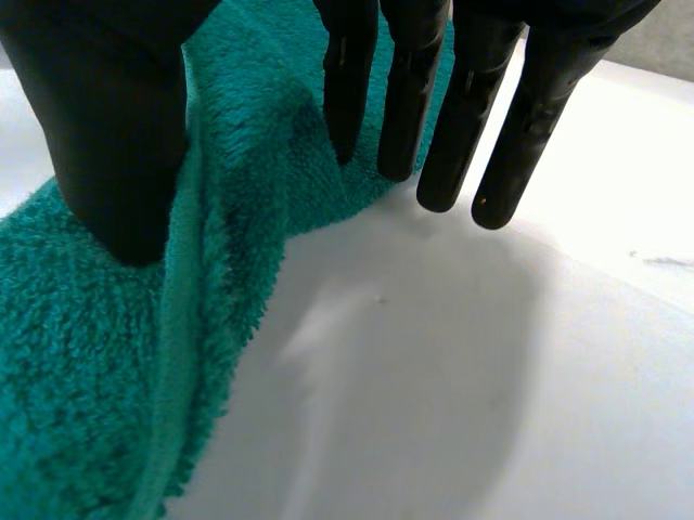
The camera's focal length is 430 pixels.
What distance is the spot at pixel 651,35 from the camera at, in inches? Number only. 21.1
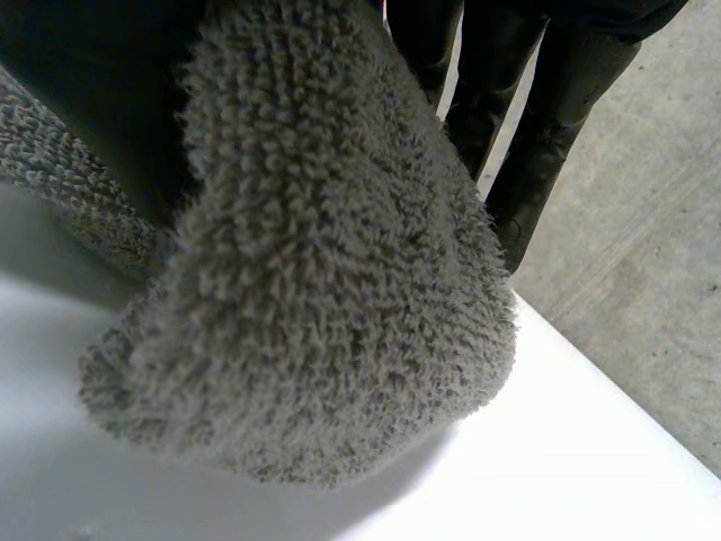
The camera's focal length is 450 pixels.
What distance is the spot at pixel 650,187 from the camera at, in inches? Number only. 21.2
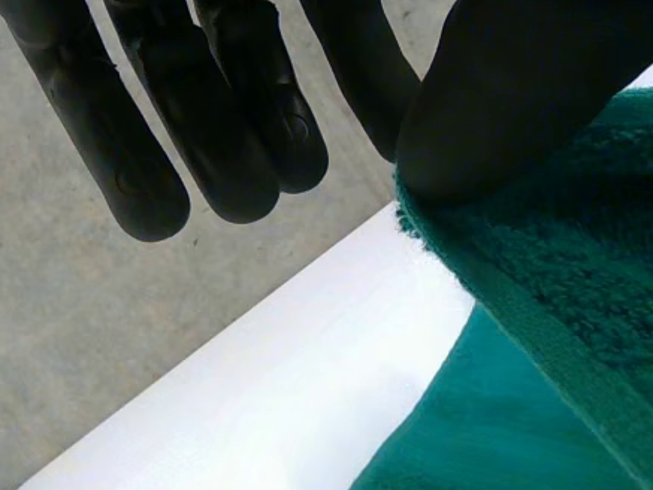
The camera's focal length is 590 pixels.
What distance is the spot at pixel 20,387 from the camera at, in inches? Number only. 24.5
